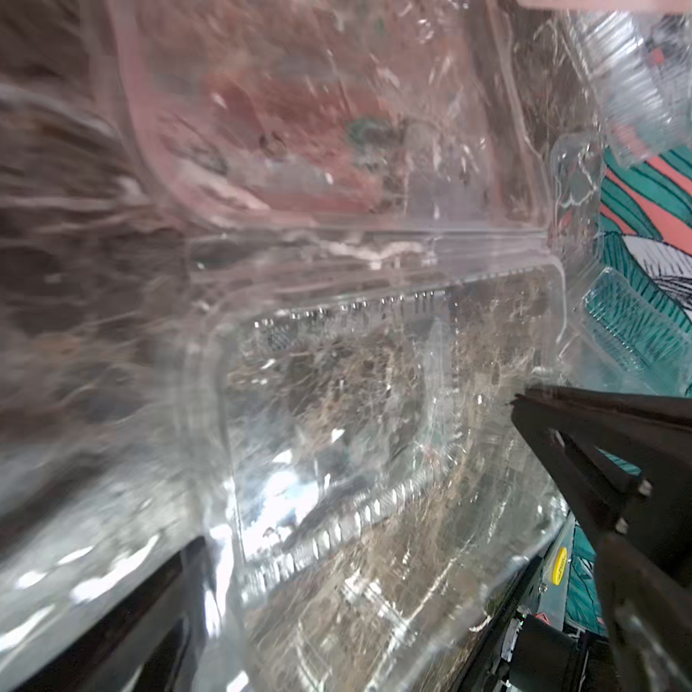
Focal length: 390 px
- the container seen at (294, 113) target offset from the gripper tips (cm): left by 3.8; up by 9.2; forward by 9.4
